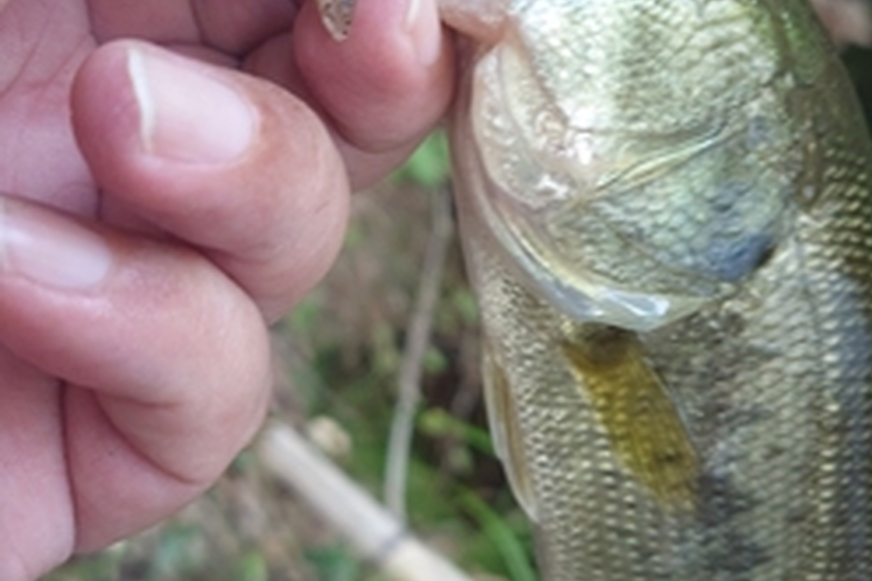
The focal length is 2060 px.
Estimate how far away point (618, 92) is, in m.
0.283
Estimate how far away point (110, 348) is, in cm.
26.7
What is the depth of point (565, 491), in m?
0.312
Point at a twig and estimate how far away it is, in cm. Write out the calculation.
Position in the image: (414, 351)
Edge pixels: (390, 512), (446, 183)
Size in the image = √((446 − 390)² + (512 − 183)²) = 334 px
True size ≈ 8.7 cm
Depth = focal length × true size ÷ size in the image = 2060 × 8.7 ÷ 334 = 53.7 cm
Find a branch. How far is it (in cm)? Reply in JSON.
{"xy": [390, 544], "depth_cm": 50.7}
